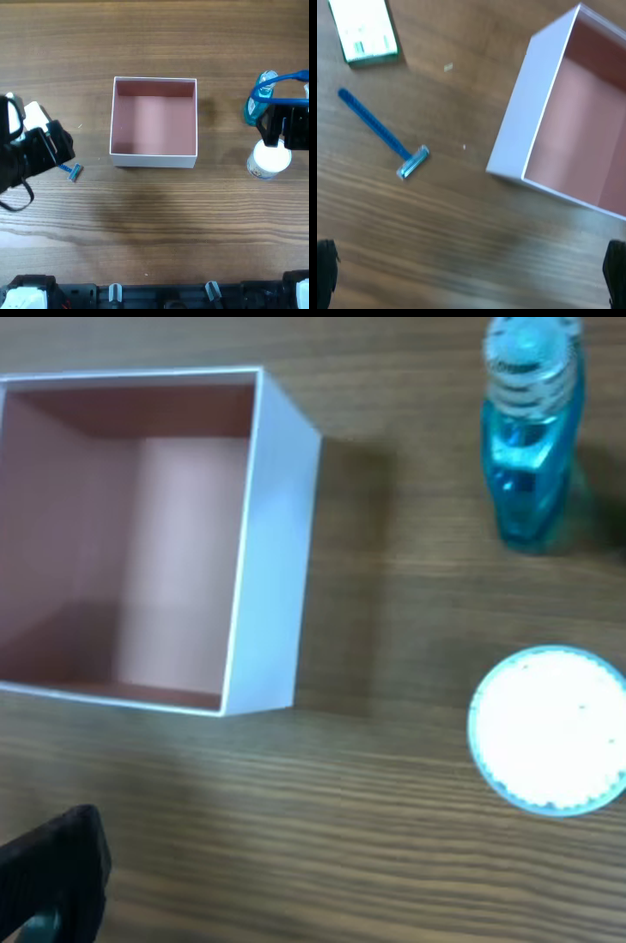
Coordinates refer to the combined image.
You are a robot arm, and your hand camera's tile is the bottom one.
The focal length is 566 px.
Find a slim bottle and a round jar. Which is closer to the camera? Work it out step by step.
Slim bottle: pixel (532, 437), depth ≈ 22.1 cm
Round jar: pixel (555, 731), depth ≈ 27.2 cm
Depths: 22.1 < 27.2
Answer: slim bottle
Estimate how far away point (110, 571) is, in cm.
42.5
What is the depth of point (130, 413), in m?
0.380
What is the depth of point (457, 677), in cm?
36.0
